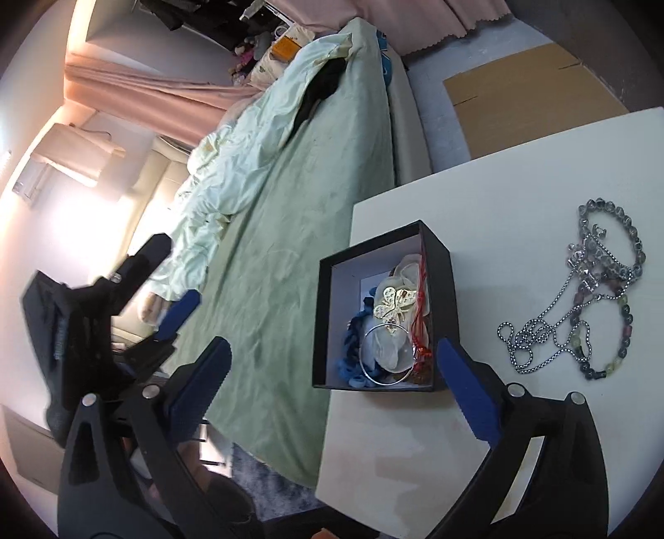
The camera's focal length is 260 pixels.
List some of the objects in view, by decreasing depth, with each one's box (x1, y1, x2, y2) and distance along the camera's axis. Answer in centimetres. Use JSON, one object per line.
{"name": "light green blanket", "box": [146, 33, 352, 301], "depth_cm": 83.5}
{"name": "light green blanket", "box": [165, 19, 395, 487], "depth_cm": 44.2}
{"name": "black box", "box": [312, 221, 459, 391], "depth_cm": 25.4}
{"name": "gold butterfly hair clip", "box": [374, 286, 417, 325], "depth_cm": 20.7}
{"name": "blue scrunchie", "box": [337, 287, 386, 388], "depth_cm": 20.6}
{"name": "red string bracelet", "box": [410, 254, 432, 372], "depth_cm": 17.5}

